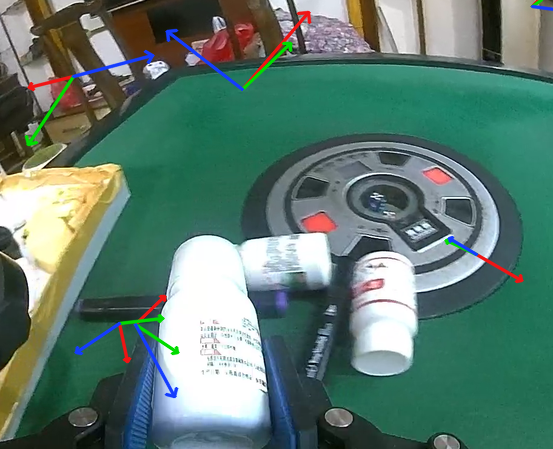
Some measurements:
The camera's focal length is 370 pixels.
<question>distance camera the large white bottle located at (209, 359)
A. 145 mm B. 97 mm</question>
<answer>B</answer>
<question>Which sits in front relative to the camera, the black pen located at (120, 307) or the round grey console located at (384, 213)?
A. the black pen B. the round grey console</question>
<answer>A</answer>
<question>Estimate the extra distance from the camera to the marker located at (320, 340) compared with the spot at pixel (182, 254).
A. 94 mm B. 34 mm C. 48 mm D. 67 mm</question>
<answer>C</answer>
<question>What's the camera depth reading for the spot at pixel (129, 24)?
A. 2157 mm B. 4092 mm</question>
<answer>A</answer>
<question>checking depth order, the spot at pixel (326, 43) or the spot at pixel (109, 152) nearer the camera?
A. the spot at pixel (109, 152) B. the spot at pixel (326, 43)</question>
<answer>A</answer>
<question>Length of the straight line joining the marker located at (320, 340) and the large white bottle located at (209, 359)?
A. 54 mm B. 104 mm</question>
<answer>B</answer>
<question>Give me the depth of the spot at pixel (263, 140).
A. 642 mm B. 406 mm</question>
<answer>B</answer>
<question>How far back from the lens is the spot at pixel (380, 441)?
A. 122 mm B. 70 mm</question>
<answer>B</answer>
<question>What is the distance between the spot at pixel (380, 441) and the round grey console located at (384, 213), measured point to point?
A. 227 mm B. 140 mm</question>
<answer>A</answer>
